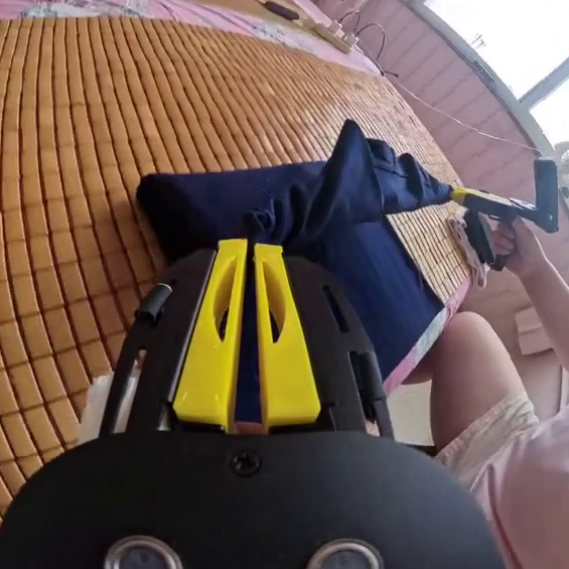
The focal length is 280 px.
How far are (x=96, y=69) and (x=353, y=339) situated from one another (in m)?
0.497

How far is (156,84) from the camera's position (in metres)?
0.341

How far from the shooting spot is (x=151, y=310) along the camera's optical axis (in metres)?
0.080

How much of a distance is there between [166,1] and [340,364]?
865mm

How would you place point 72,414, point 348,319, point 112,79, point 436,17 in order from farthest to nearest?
point 436,17 → point 112,79 → point 72,414 → point 348,319

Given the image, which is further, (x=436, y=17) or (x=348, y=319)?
(x=436, y=17)

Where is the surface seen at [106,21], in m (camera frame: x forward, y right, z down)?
(0.321, -0.342, -0.502)

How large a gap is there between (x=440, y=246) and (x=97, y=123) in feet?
2.375

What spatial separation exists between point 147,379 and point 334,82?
0.882 metres

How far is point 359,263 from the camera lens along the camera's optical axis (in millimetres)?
427

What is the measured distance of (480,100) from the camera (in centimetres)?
113.6

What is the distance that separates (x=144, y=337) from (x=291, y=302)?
0.152ft

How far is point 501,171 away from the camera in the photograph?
48.08 inches

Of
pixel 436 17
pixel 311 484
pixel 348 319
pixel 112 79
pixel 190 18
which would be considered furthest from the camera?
pixel 436 17

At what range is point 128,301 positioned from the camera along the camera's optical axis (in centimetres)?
23.9

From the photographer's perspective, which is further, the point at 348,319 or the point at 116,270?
the point at 116,270

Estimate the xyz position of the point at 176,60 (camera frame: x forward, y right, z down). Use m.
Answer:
(0.377, -0.187, -0.393)

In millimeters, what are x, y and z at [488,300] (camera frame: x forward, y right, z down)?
(1528, 1270, 141)

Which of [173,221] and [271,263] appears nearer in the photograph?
[271,263]

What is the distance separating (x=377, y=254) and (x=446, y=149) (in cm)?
140.9

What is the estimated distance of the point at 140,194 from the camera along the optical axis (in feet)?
0.882

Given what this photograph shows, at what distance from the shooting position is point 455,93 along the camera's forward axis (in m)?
1.211

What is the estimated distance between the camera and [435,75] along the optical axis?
123.3 centimetres
